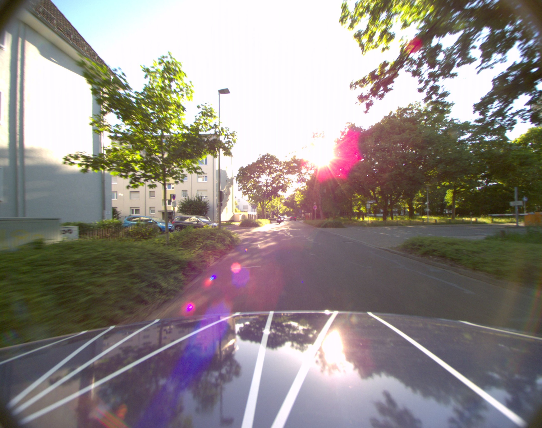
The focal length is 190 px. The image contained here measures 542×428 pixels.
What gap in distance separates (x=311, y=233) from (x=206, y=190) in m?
21.7

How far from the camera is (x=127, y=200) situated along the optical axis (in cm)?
3242

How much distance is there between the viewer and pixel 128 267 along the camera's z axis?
12.0 feet

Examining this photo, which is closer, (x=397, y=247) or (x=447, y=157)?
(x=397, y=247)

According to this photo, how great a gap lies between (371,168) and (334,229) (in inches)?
317

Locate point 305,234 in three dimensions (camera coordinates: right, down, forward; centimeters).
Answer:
(287, 157, 1634)

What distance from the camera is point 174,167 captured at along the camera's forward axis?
6.82 meters

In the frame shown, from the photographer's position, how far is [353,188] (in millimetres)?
24543

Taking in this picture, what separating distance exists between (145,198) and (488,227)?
146ft

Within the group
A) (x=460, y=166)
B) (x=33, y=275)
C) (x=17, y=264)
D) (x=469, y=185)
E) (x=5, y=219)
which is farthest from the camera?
(x=469, y=185)

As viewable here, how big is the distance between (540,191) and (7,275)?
41148 millimetres

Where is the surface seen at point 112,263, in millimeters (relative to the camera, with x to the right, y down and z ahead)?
(-2853, 847, 3406)

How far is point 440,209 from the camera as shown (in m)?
52.6

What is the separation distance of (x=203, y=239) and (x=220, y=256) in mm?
1357

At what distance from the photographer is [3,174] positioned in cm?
767

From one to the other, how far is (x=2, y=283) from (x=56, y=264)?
631 millimetres

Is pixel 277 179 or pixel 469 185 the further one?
pixel 277 179

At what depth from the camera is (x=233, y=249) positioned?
951 cm

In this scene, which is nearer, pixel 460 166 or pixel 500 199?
pixel 460 166

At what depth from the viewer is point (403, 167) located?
19991mm

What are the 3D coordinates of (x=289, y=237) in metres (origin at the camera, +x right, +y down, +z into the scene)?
(1.31, 1.59, 14.39)

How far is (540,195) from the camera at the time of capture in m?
24.1

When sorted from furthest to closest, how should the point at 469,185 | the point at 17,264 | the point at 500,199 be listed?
the point at 500,199, the point at 469,185, the point at 17,264
